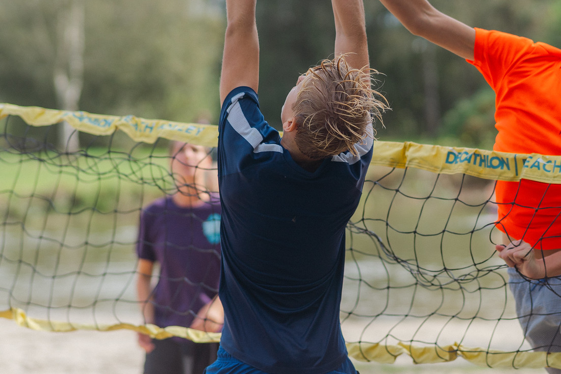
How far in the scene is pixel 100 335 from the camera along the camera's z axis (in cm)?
897

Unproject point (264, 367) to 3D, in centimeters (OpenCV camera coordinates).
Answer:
(-4, 48, 219)

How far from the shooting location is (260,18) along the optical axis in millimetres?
30158

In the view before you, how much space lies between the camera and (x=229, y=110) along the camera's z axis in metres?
2.15

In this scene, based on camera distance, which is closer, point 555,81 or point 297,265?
point 297,265

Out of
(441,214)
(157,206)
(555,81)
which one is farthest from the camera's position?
(441,214)

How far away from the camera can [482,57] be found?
285cm

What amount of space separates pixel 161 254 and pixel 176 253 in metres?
0.07

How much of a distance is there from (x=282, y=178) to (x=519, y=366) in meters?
1.51

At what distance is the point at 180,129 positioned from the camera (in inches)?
141

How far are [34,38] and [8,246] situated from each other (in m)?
17.2

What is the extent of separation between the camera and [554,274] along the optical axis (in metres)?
2.62

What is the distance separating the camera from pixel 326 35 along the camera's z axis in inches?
1208

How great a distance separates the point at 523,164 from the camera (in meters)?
2.76

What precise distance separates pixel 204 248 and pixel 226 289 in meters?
1.96

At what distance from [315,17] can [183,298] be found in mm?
27375

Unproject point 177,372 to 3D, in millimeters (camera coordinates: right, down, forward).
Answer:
(-474, 860, 3886)

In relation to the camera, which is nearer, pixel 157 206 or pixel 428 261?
pixel 157 206

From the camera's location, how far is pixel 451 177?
822 inches

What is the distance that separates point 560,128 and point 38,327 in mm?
2681

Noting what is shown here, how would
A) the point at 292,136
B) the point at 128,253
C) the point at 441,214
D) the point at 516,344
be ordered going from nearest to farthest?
the point at 292,136 < the point at 516,344 < the point at 128,253 < the point at 441,214

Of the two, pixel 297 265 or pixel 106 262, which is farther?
pixel 106 262

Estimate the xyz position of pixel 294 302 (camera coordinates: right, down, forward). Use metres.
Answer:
(0.04, 0.31, 2.19)
